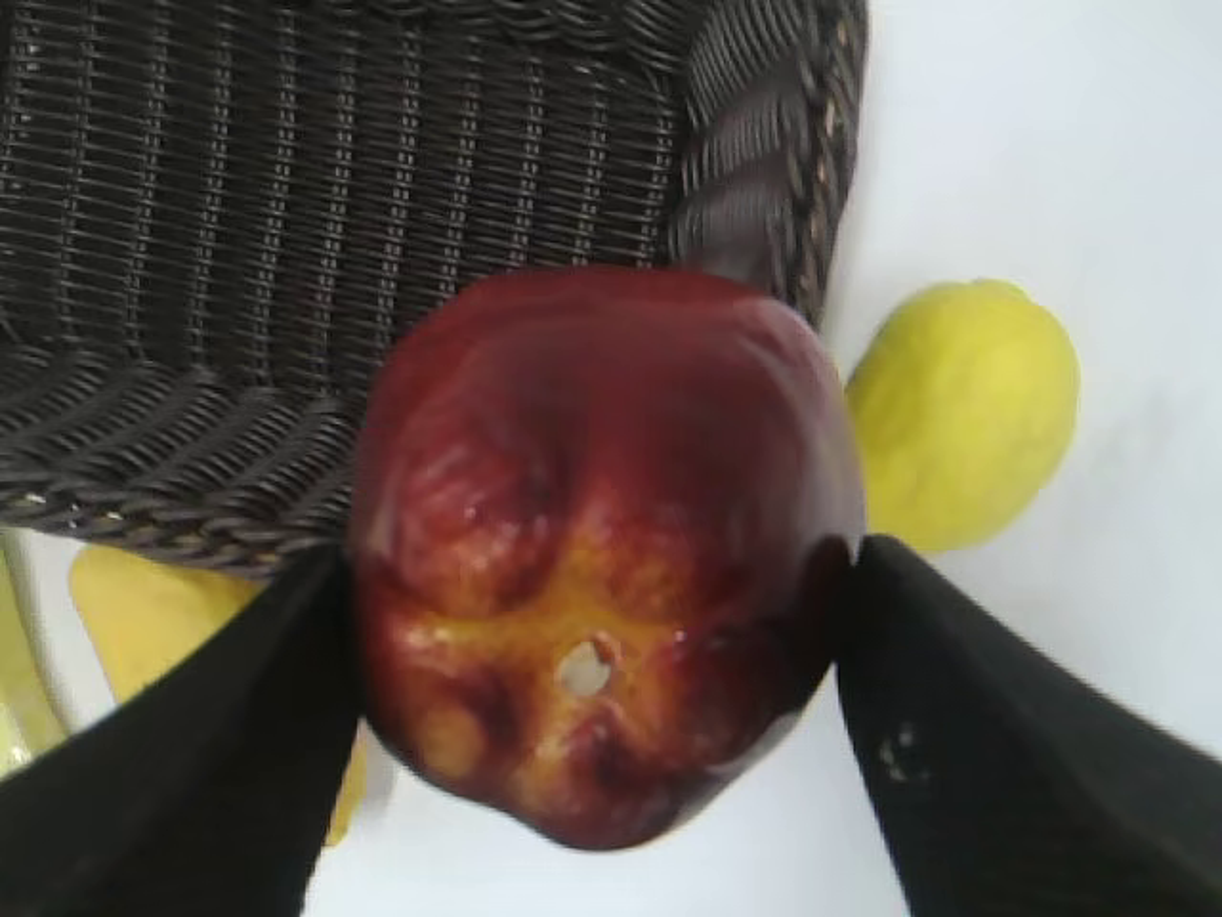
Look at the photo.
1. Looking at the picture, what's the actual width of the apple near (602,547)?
Roughly 5.7 centimeters.
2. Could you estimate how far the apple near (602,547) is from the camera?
I'd say 9.0 centimeters.
